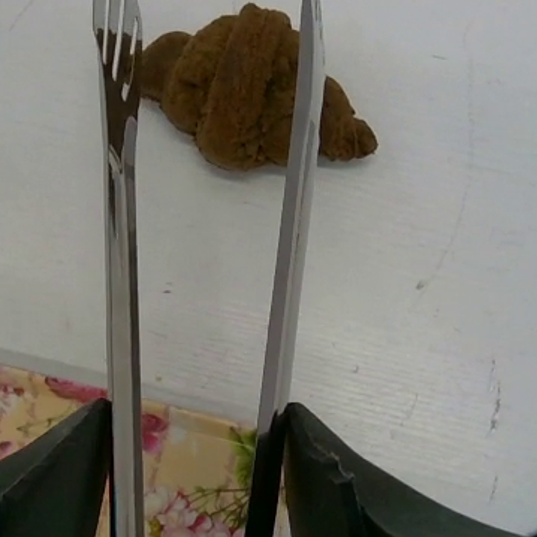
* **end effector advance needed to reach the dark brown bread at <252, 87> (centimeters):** 15.9
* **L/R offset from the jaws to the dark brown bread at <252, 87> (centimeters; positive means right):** 1.8
